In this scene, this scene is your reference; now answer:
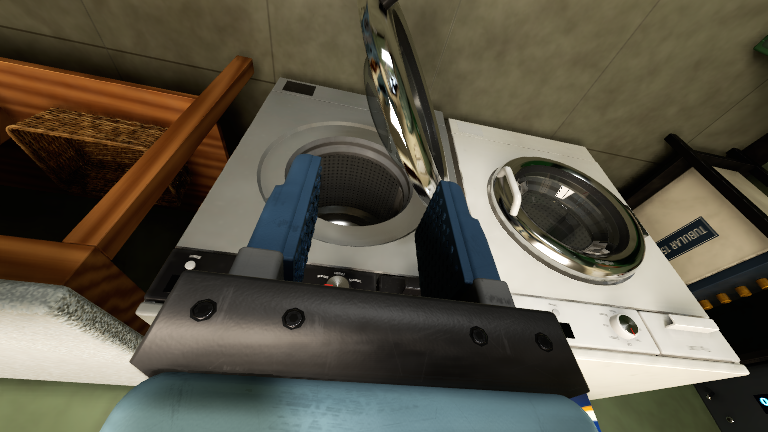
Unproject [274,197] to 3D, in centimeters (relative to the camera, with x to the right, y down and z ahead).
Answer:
(-3.6, -0.6, 9.1)

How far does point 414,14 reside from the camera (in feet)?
2.716

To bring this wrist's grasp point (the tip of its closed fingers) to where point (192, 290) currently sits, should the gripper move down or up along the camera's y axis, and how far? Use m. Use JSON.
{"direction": "down", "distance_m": 0.023}

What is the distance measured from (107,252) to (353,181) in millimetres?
726

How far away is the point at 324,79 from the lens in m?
0.983

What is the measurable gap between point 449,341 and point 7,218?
1.749 meters

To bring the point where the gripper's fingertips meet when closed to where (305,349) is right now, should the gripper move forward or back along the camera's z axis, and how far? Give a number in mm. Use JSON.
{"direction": "back", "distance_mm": 76}

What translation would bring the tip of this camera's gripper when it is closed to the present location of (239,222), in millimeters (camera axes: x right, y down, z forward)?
(-292, 21, 437)

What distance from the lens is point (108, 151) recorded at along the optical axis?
2.990 ft

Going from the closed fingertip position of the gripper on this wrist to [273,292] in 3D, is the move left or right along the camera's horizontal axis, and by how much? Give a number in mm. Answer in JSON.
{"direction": "left", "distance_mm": 20}

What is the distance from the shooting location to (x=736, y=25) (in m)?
0.825

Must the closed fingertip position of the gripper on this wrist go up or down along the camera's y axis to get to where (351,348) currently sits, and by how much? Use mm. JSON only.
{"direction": "down", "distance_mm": 35}

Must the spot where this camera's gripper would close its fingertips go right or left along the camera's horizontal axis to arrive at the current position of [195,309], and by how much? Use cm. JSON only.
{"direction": "left", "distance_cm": 3.3}

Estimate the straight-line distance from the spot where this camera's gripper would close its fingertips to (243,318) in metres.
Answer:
0.083

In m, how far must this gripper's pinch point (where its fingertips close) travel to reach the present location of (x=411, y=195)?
0.617

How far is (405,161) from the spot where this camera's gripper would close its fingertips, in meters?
0.300

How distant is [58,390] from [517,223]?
4.444 feet

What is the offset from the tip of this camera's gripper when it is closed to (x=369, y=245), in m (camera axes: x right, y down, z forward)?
(-0.027, 0.072, 0.475)

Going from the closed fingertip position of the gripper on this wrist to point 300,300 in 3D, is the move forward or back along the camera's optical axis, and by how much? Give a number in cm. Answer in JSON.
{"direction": "back", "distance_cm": 6.9}

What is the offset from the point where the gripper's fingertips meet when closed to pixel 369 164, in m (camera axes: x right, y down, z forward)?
(-0.048, -0.179, 0.869)
